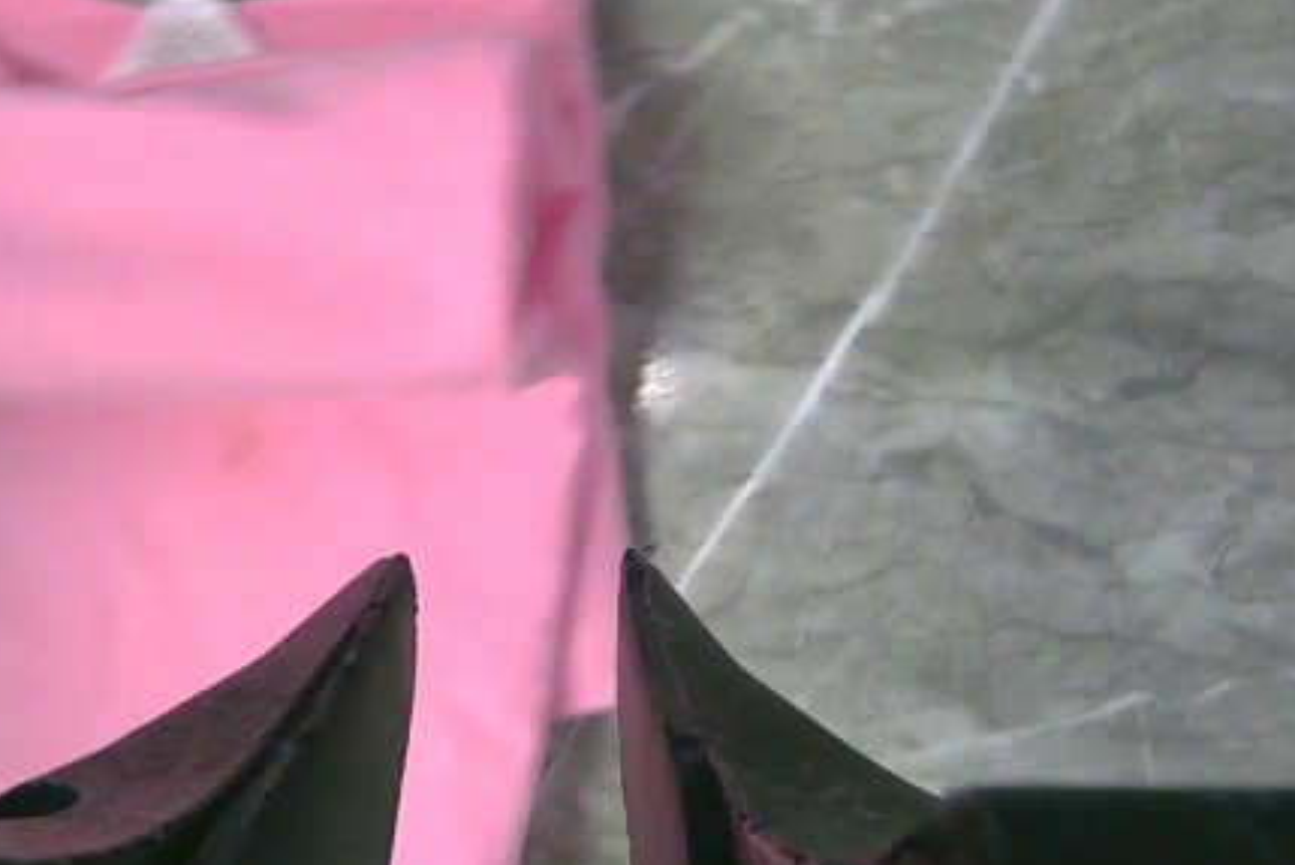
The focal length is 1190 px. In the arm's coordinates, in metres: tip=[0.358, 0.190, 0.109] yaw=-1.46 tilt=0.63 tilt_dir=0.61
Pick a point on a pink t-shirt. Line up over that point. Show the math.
Pink t-shirt: pixel (70, 372)
Where the gripper would land: (689, 393)
Offset right in the picture ≈ -0.094 m
Offset up in the picture ≈ 0.012 m
Picture right, in the arm's axes = (cos(yaw), sin(yaw)) = (cos(-1.46), sin(-1.46)) = (0.111, -0.994)
Picture up, in the arm's axes = (-sin(yaw), cos(yaw)) = (0.994, 0.111)
Move = offset right * picture right + offset up * picture up = -0.094 * (0.111, -0.994) + 0.012 * (0.994, 0.111) = (0.001, 0.095) m
Goal = tip + move = (0.358, 0.190) + (0.001, 0.095) = (0.359, 0.285) m
Distance to move = sqrt(0.001^2 + 0.095^2) = 0.095 m
Already lined up (within 0.02 m)? 0.095 >= 0.02, so no
